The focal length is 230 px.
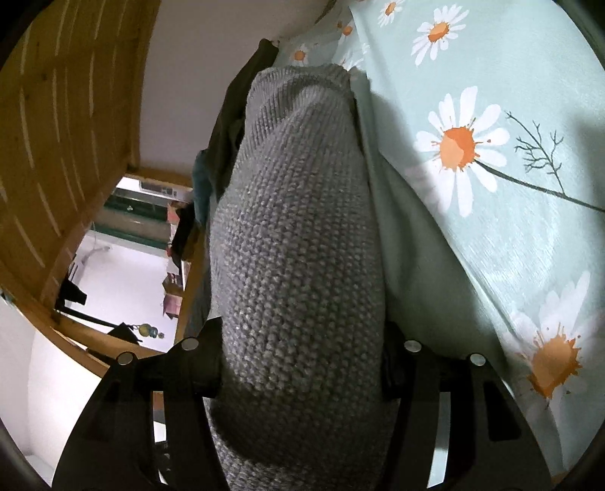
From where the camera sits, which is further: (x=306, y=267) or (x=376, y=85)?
(x=376, y=85)

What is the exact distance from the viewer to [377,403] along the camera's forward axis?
0.203ft

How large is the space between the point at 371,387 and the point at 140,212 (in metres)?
2.307

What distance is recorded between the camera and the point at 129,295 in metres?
1.798

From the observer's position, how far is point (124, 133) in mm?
916

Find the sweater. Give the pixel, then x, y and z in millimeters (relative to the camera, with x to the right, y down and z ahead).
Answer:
(299, 264), at (-2, 7, 74)

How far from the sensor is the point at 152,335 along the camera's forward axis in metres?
0.779

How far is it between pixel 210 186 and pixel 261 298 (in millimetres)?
1042

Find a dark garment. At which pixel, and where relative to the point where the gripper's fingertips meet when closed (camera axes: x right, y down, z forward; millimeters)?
(227, 125), offset (-190, -322, 358)

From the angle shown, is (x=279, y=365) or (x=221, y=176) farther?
(x=221, y=176)

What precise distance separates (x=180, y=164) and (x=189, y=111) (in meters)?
0.370

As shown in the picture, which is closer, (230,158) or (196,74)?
(230,158)

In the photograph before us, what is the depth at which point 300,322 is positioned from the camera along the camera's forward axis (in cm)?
6.7

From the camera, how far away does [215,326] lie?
0.085m

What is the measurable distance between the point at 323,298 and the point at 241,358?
33 millimetres

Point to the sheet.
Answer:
[492,189]

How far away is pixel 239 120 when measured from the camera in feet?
1.516

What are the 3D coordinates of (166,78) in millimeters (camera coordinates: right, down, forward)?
(-726, -863, 817)

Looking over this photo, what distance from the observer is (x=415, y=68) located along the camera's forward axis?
4.71 inches

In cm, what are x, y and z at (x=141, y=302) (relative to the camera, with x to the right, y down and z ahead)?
(-162.0, 58.1, 183.4)
